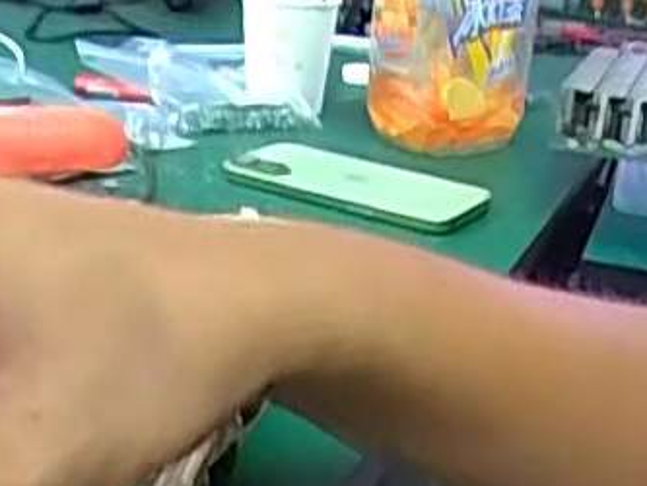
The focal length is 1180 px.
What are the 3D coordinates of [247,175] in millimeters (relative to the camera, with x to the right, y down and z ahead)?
(-43, -38, 679)

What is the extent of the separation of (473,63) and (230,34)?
0.366 m

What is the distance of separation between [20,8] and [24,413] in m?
1.027

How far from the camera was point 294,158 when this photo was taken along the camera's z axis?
71.4 centimetres

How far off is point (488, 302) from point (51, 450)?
0.401 feet

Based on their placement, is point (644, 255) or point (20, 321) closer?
point (20, 321)

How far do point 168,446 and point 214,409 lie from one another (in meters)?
0.012

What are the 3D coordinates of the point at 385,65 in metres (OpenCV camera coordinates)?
(0.041, -0.116, 0.765)

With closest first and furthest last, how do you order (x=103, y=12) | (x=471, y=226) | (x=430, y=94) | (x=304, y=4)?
(x=471, y=226) < (x=430, y=94) < (x=304, y=4) < (x=103, y=12)

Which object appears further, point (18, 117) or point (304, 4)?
point (304, 4)

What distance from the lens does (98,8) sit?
3.846 feet

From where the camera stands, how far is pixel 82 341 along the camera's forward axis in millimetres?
236

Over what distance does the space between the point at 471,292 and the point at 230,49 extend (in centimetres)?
73.9

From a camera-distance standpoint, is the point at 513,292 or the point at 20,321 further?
the point at 513,292

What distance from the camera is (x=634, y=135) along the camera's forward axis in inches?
24.37

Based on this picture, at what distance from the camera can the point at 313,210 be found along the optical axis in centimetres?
67.0

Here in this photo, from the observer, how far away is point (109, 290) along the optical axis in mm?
239

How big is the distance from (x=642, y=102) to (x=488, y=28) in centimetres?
16.1

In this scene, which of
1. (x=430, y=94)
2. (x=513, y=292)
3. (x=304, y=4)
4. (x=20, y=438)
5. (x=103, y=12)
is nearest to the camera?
(x=20, y=438)

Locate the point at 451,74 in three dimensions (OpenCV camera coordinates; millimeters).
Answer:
(83, -109, 759)

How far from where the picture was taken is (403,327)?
0.927ft

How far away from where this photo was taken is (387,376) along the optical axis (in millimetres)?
279

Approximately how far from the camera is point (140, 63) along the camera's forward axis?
83.9cm
